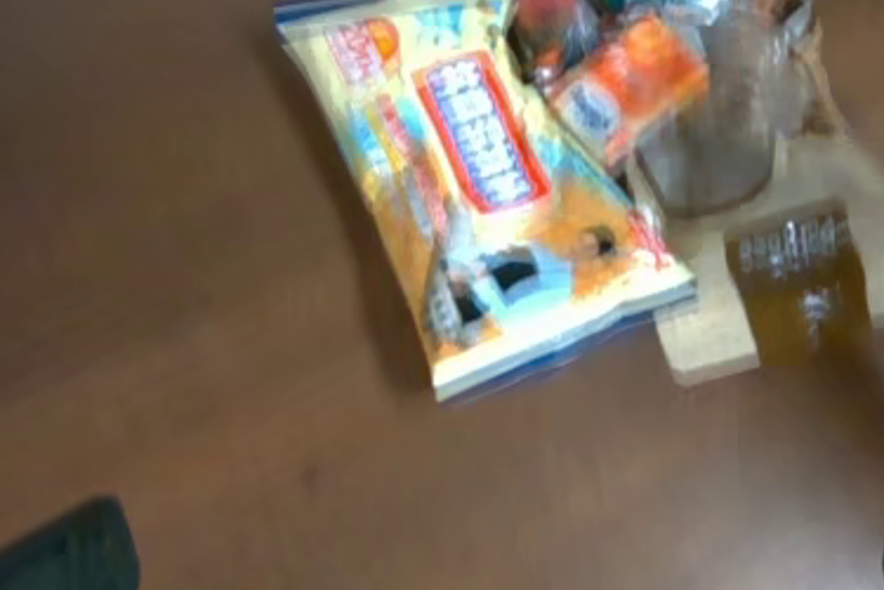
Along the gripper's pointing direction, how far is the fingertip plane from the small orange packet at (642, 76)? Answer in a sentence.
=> Counting only the direction the gripper points, the small orange packet at (642, 76) is ahead of the jaw tips by 33.4 centimeters.
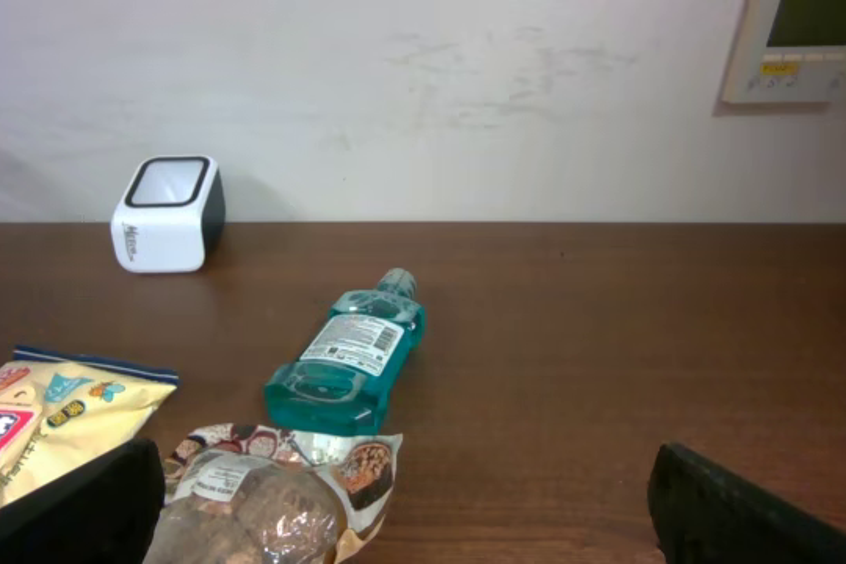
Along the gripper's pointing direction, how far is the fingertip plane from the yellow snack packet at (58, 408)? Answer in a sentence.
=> Counting only the direction the gripper points, the yellow snack packet at (58, 408) is ahead of the jaw tips by 16.6 centimeters.
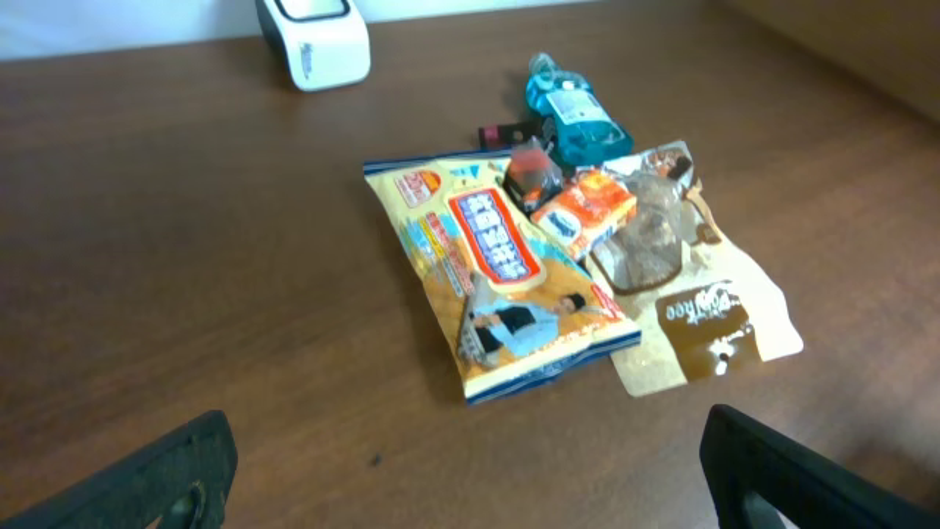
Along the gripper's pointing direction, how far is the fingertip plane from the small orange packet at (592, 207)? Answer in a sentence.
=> Counting only the direction the gripper points, the small orange packet at (592, 207) is ahead of the jaw tips by 30.5 centimeters.
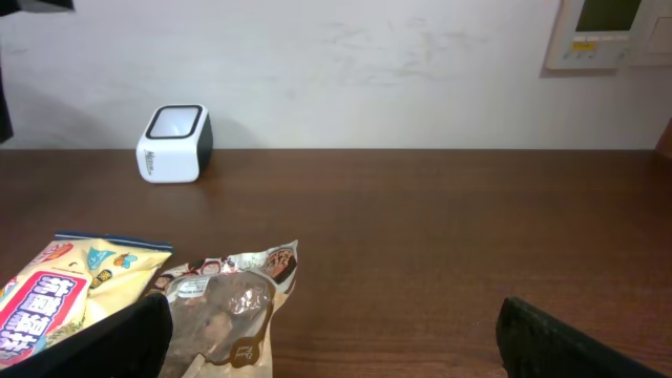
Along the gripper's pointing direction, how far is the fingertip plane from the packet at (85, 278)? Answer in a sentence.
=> Counting only the direction the gripper points, the packet at (85, 278) is ahead of the jaw tips by 15.6 centimeters.
